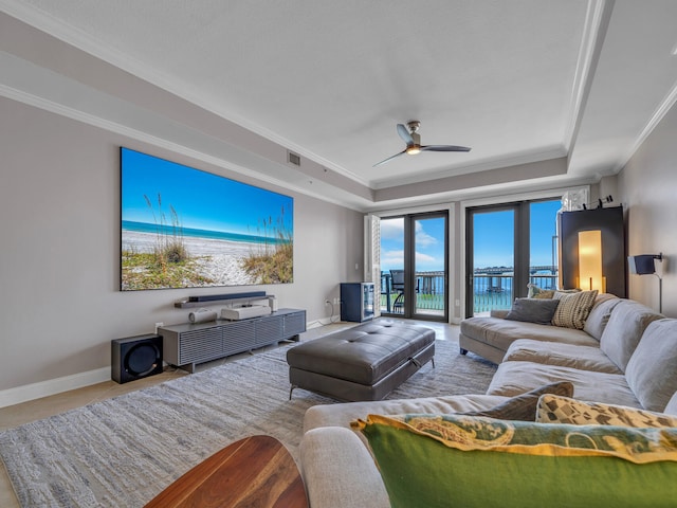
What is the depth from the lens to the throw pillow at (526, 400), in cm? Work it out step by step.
Edges: (469, 415), (568, 381)
Real size across the line of sight: about 26.1 cm
Size in the image = sqrt((568 - 469)^2 + (415 - 381)^2) = 105 px
Focal length: about 300 px
Depth = focal length * real size / size in the image = 300 * 26.1 / 105 = 74.6 cm
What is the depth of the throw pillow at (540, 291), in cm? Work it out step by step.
Edges: (527, 286), (554, 294)
Real size across the line of sight: about 33.5 cm
Size in the image = sqrt((554 - 527)^2 + (294 - 286)^2) = 28 px
Depth = focal length * real size / size in the image = 300 * 33.5 / 28 = 358.9 cm
